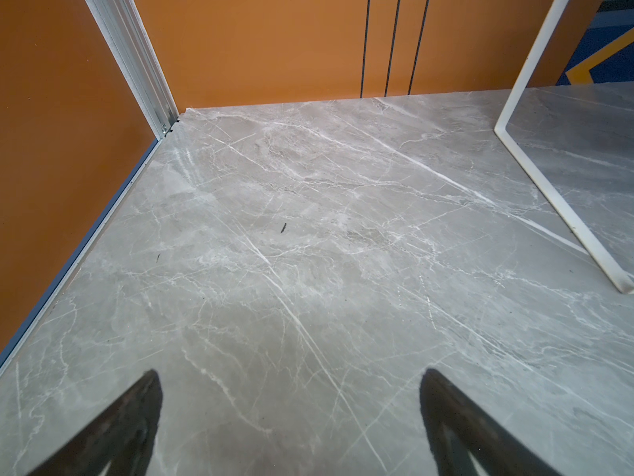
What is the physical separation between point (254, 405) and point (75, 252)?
0.986ft

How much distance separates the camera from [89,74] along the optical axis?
0.318 metres

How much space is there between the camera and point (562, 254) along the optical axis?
9.11 inches

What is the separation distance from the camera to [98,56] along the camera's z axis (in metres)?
0.330

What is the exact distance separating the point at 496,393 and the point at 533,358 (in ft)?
0.116

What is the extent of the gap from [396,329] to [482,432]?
0.418 feet

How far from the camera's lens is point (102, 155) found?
0.340 m

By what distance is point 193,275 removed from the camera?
230 millimetres

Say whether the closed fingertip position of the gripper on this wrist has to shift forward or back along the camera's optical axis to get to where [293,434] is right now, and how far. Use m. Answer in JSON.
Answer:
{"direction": "forward", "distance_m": 0.067}

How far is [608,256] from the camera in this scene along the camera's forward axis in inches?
8.88

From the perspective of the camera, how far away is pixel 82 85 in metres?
0.307

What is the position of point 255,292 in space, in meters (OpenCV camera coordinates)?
(-0.052, 0.042, 0.218)

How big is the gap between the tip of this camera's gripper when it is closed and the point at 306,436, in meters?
0.090

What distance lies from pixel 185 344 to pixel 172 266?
0.243 feet

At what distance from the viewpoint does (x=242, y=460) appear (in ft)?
0.505

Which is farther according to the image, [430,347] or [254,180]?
[254,180]

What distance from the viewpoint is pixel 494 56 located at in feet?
1.307

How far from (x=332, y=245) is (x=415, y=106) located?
257 mm

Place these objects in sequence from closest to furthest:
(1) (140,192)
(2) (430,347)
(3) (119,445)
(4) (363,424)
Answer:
(3) (119,445)
(4) (363,424)
(2) (430,347)
(1) (140,192)

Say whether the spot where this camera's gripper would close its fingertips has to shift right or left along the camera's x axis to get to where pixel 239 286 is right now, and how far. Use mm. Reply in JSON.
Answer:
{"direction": "left", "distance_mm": 57}

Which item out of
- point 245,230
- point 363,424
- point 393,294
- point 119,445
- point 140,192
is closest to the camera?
point 119,445

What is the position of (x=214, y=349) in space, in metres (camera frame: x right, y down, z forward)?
(-0.076, 0.076, 0.191)

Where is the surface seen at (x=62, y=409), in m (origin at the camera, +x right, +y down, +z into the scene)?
(-0.175, 0.111, 0.168)

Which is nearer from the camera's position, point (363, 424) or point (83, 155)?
point (363, 424)

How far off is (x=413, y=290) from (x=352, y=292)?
0.046 meters

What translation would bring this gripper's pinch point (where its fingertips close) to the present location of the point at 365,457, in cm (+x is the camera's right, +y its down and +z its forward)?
(3.7, 6.5, 6.1)
